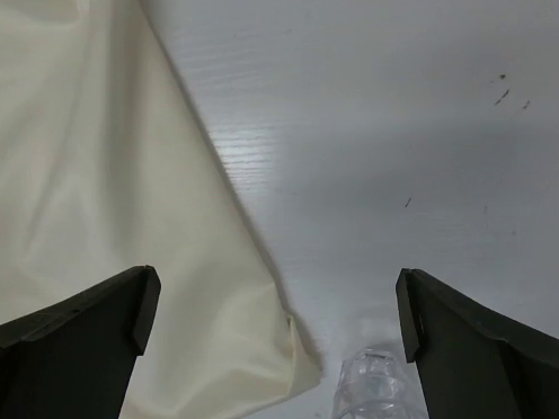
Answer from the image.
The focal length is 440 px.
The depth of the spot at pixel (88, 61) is 10.8 in.
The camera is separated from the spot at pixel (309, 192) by 10.8 in.
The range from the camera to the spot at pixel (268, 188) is 10.9 in.
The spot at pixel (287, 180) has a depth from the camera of 10.8 in.
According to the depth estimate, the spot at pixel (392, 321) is 11.1 in from the camera.
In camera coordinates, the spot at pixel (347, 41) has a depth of 10.1 in.
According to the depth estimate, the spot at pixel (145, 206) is 11.4 in from the camera.
